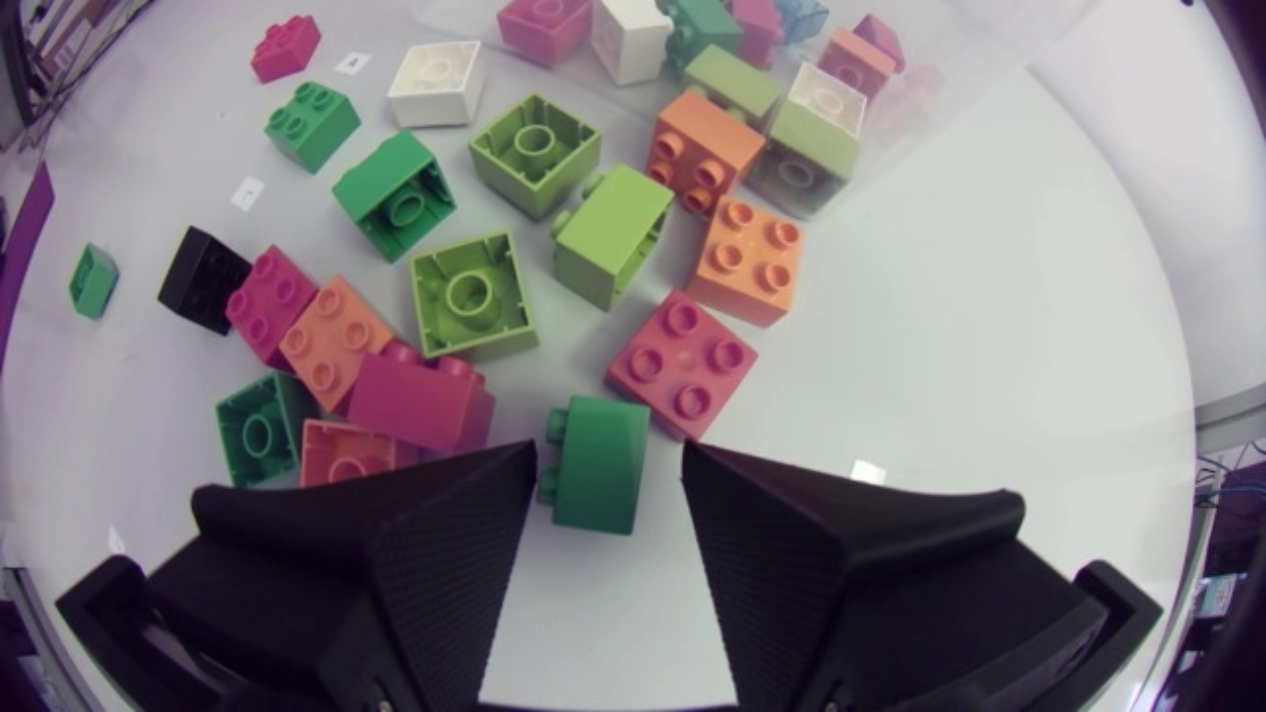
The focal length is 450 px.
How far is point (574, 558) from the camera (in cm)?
12.3
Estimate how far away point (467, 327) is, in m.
0.129
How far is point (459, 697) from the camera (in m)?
0.063
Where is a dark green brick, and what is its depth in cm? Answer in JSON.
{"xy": [600, 461], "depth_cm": 10.2}
